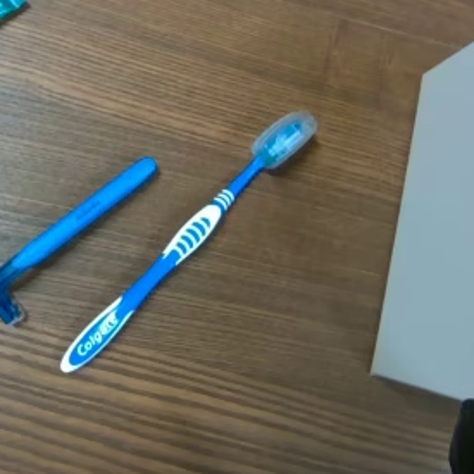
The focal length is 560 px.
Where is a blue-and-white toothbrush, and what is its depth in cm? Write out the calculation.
Position in the image: (292, 131)
Edges: (61, 364), (307, 114)
Size in the image = sqrt((307 - 61)^2 + (364 - 114)^2) = 351 px
Real size: about 18.6 cm
Distance = focal length * real size / size in the image = 560 * 18.6 / 351 = 29.7 cm
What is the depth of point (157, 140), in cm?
31.2
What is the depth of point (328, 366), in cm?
31.3
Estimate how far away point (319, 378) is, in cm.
31.1
